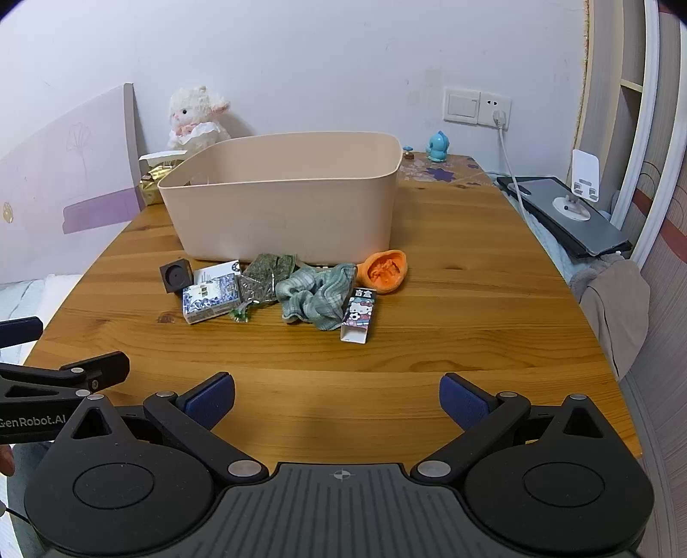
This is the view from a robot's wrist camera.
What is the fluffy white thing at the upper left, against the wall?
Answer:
A stuffed toy animal
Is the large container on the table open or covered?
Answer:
It is open at the top, with no lid on it.
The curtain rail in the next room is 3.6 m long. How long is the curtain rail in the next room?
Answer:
3.6 m
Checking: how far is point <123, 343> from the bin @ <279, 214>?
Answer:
22.9 cm
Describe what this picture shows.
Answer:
A robot's gripper faces a wooden table holding a large pale container with a row of small items in front of it, including a cloth, small boxes and an orange hollow object.
